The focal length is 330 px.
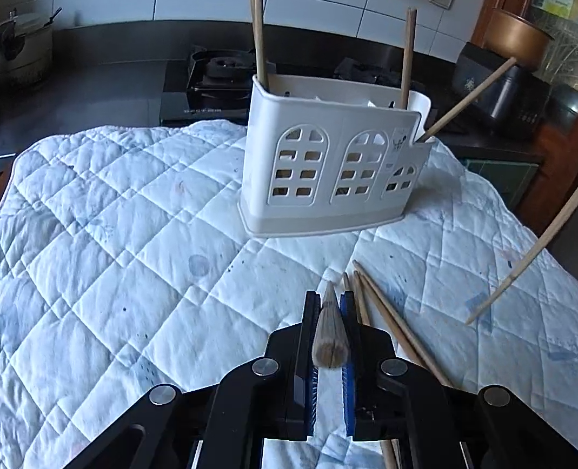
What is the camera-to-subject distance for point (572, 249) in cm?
188.3

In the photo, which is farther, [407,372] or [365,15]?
[365,15]

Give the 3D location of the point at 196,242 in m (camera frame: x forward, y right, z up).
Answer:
(0.309, -0.088, -0.008)

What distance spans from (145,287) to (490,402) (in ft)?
0.860

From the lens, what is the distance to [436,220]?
1.305 ft

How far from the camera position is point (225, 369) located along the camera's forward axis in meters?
0.221

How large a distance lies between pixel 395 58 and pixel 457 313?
3.416ft

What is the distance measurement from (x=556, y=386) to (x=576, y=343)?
0.086 meters

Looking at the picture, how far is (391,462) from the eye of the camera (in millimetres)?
175

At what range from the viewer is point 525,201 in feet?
3.168

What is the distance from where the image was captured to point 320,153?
0.280 m

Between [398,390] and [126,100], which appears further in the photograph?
[126,100]

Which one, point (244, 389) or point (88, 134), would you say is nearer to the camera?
point (244, 389)

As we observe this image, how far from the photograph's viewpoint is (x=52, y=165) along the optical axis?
35.8 cm

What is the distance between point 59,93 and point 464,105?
0.797m

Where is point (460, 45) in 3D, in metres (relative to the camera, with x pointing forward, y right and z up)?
(1.057, 0.675, 0.768)

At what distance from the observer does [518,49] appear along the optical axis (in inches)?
27.15
